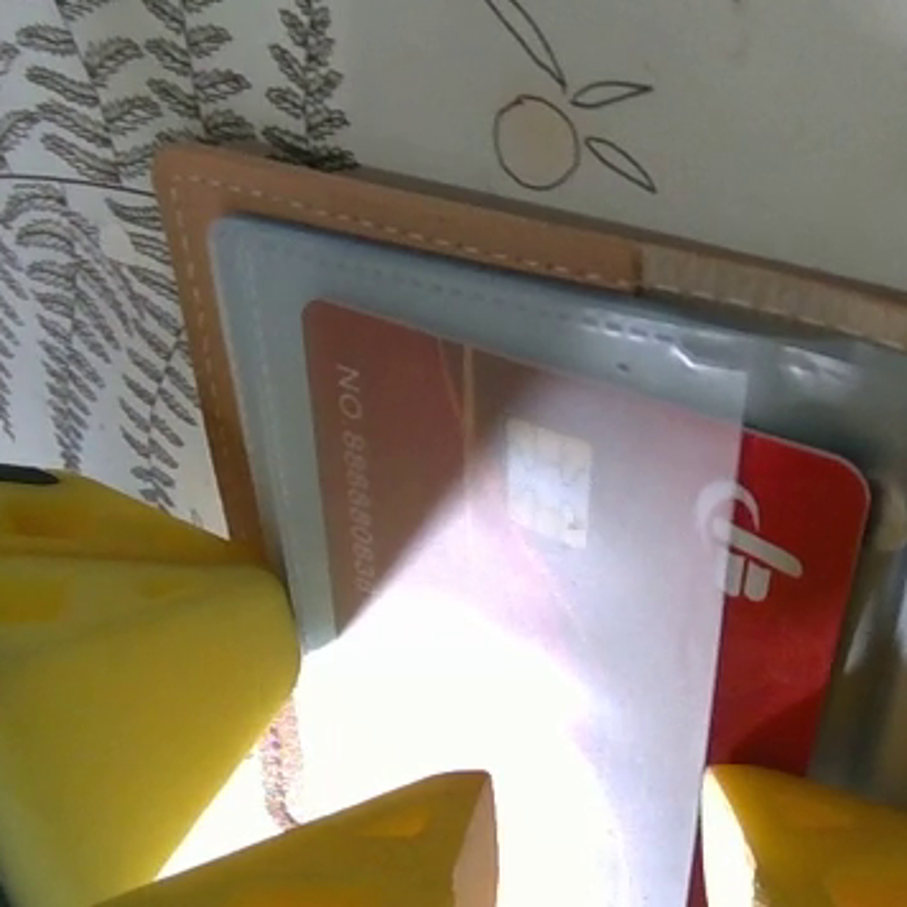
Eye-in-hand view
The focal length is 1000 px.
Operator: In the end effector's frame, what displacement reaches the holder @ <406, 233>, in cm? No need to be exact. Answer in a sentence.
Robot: Go 2 centimetres to the left, 5 centimetres up and 2 centimetres forward.
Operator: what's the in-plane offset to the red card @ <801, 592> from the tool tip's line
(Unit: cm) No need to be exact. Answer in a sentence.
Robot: Translate 2 centimetres to the right and 3 centimetres up.
